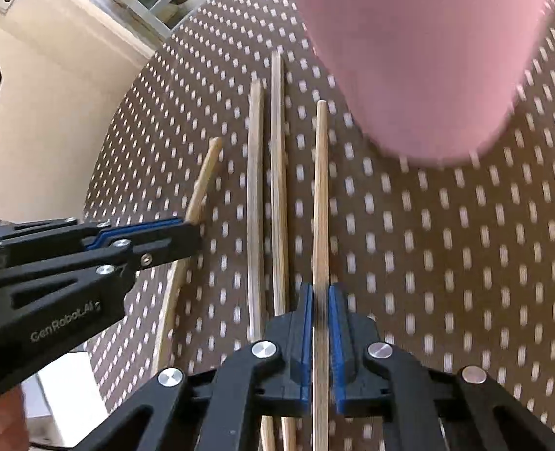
Which is further off, the point at (366, 192) or the point at (466, 326)? Tell me briefly.

I'd go with the point at (366, 192).

Quick one: depth of the point at (290, 135)? Tell me briefly.

It's 14.1 cm away.

What is the distance between the point at (466, 326) and the point at (366, 192), measured point to point? Tell me briefly.

The distance is about 6.9 cm.

Roughly how far is the point at (290, 135) from the point at (414, 183) in the actual scene? Tell me briefly.

Close to 6.3 cm.

How far is the point at (534, 403) from where the picture was taken? Tell me briefly.

The depth is 7.1 cm.

Say whether the point at (524, 358) is located less than 4 cm from the camera that shot this. (Y/N)

N.

